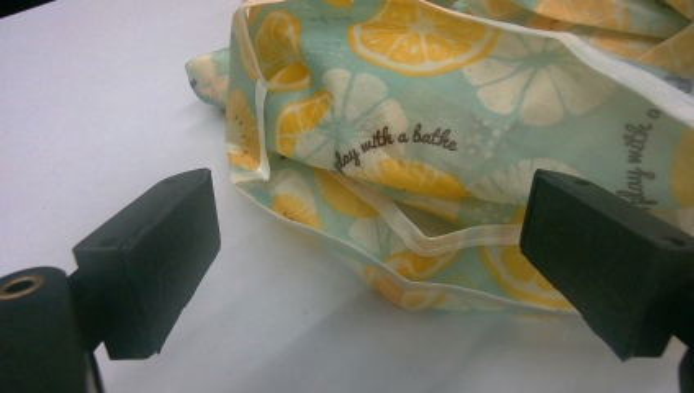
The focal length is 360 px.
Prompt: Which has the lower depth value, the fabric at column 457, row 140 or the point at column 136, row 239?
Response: It looks like the point at column 136, row 239 is nearer.

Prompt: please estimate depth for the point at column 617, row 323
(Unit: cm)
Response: It's about 6.8 centimeters away.

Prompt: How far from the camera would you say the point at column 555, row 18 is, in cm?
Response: 20.7 centimeters or so.

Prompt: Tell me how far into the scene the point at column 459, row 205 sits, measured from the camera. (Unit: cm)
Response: Roughly 11.6 centimeters from the viewpoint.

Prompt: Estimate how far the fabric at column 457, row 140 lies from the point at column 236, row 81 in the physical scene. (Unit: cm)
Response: 10.5 centimeters or so.

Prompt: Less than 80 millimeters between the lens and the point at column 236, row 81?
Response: no

